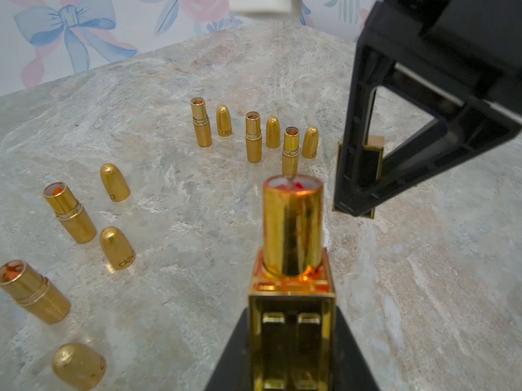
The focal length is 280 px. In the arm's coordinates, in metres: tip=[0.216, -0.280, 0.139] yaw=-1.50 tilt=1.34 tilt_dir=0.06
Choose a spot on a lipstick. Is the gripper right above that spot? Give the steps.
Lipstick: at (292, 251)
Going straight down, the gripper lands at: (292, 315)
Offset right in the picture ≈ -0.001 m
Offset up in the picture ≈ 0.000 m
Picture right, in the arm's axes = (cos(yaw), sin(yaw)) = (cos(-1.50), sin(-1.50)) = (0.071, -0.997)
Picture up, in the arm's axes = (-sin(yaw), cos(yaw)) = (0.997, 0.071)
Move = offset right × picture right + offset up × picture up = -0.001 × (0.071, -0.997) + 0.000 × (0.997, 0.071) = (0.000, 0.001) m
Goal = tip + move = (0.216, -0.280) + (0.000, 0.001) = (0.216, -0.279) m
Length of the move = √(0.000² + 0.001²) = 0.001 m
Lined up (within 0.02 m)? 0.001 < 0.02, so yes
